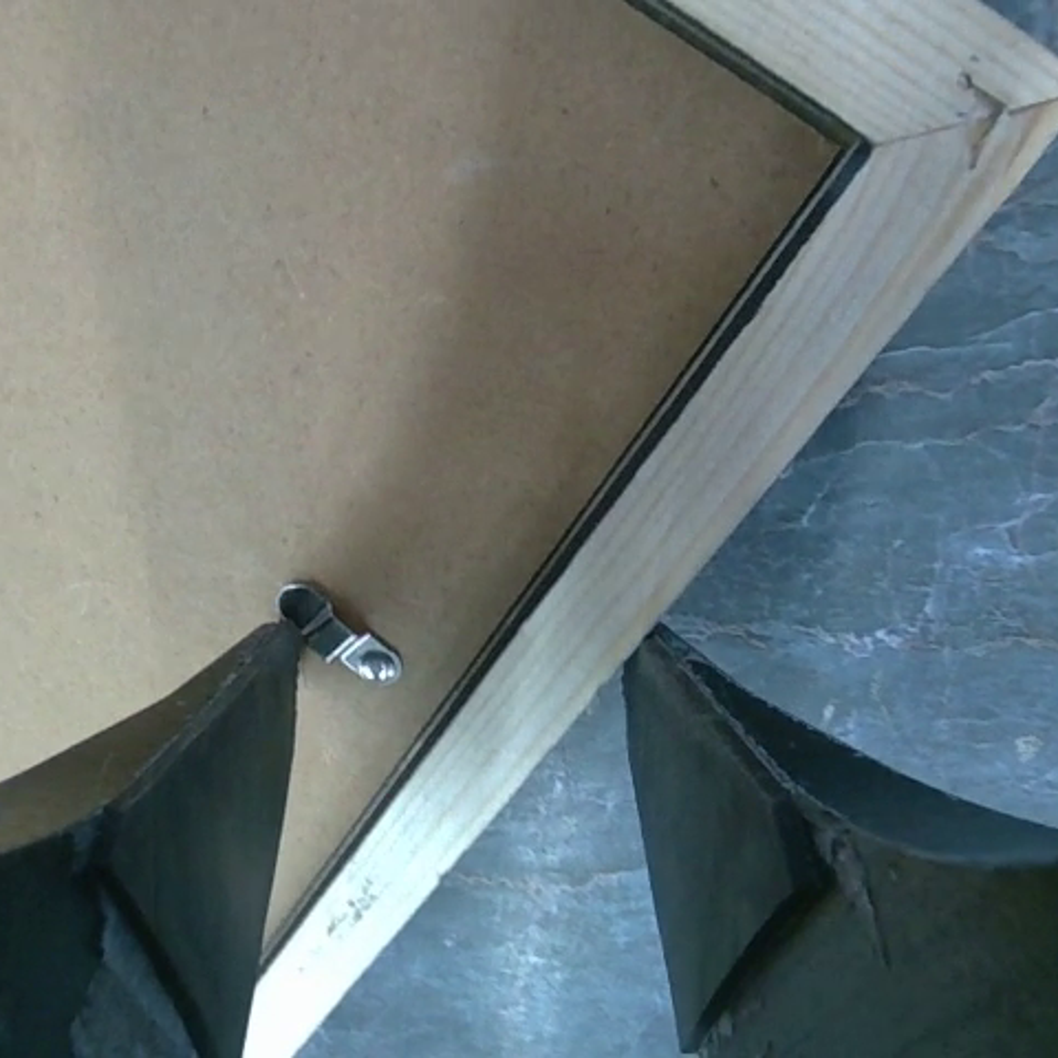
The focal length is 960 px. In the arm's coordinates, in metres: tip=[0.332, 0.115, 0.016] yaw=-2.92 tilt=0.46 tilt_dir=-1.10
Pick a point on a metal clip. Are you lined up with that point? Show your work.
Metal clip: pixel (340, 644)
Going straight down, the gripper lands at: (459, 636)
Error right in the picture ≈ -0.019 m
Error up in the picture ≈ -0.002 m
Picture right, in the arm's axes = (cos(yaw), sin(yaw)) = (cos(-2.92), sin(-2.92)) = (-0.976, -0.220)
Picture up, in the arm's axes = (-sin(yaw), cos(yaw)) = (0.220, -0.976)
Move = error right × picture right + error up × picture up = -0.019 × (-0.976, -0.220) + (-0.002) × (0.220, -0.976) = (0.018, 0.006) m
Target = tip + move = (0.332, 0.115) + (0.018, 0.006) = (0.350, 0.121) m
Length of the move = √(0.018² + 0.006²) = 0.019 m
Lined up (within 0.02 m)? 0.019 < 0.02, so yes
